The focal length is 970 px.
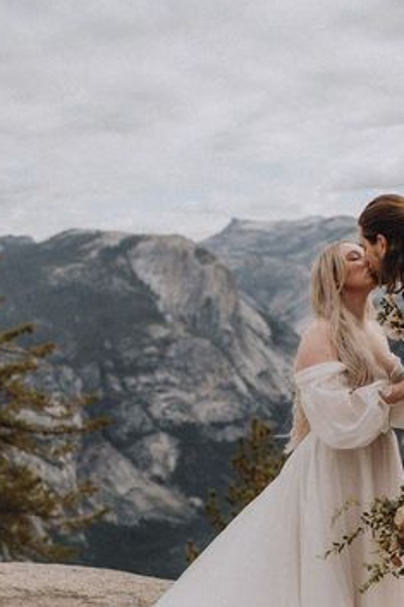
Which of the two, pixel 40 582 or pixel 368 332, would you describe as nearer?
pixel 368 332

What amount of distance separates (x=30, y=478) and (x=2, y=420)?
208 centimetres

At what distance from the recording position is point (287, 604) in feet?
18.4

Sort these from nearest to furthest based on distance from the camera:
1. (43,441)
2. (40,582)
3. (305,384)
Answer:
(305,384)
(40,582)
(43,441)

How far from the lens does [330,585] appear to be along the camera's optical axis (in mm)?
5564

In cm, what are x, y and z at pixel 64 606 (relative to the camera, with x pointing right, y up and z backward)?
(-138, -305, -972)

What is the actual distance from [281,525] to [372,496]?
0.58 meters

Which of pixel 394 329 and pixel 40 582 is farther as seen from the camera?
pixel 40 582

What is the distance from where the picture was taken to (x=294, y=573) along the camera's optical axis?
18.7 feet

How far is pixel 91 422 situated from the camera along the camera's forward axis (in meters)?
25.4

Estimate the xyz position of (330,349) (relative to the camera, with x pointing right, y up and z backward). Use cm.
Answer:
(76, -27, -563)

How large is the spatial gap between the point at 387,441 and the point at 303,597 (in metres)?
1.06

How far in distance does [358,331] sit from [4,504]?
1879 cm

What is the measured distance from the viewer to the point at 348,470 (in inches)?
228

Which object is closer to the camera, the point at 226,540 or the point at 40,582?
the point at 226,540

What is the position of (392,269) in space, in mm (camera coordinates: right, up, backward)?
(1060, 189, -5326)

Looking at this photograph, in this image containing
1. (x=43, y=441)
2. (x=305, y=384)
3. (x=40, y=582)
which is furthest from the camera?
(x=43, y=441)

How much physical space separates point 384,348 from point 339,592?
1478mm

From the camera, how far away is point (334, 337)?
5.61 meters

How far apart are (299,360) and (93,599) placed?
538cm

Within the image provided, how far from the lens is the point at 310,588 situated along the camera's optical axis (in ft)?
18.3

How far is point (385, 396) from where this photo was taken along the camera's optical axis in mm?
5394

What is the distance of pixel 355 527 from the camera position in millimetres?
5698
